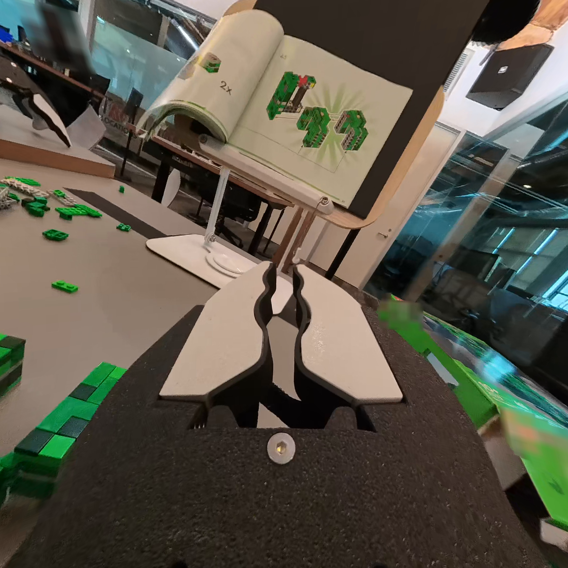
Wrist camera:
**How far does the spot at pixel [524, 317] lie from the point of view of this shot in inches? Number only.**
110.1

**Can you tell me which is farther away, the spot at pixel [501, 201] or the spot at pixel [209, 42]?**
spot at pixel [501, 201]

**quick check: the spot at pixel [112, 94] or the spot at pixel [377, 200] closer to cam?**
spot at pixel [377, 200]

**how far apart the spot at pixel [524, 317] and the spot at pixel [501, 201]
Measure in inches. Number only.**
88.9

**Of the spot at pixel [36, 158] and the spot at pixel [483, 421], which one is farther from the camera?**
spot at pixel [36, 158]

